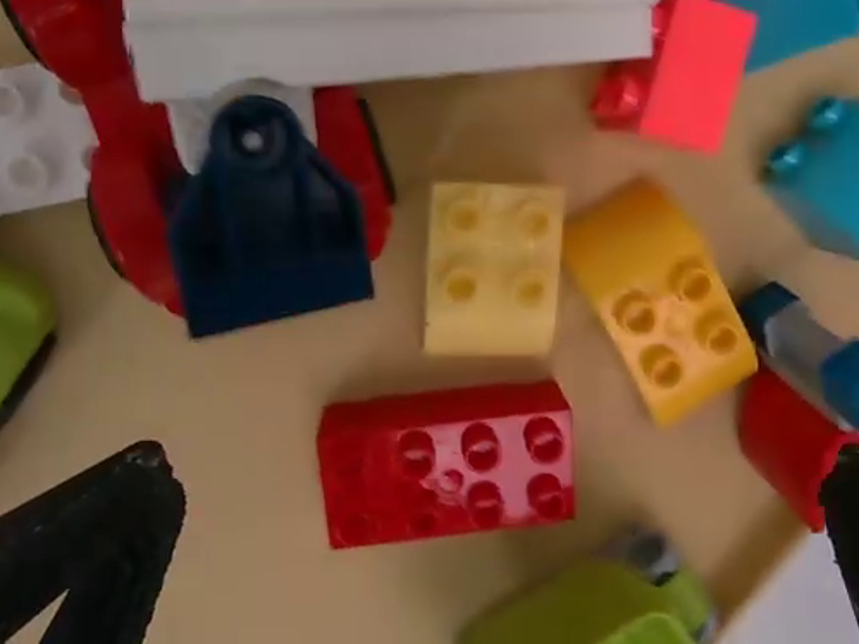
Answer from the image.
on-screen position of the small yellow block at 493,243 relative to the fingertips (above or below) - above
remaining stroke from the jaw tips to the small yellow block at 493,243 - 7.4 cm
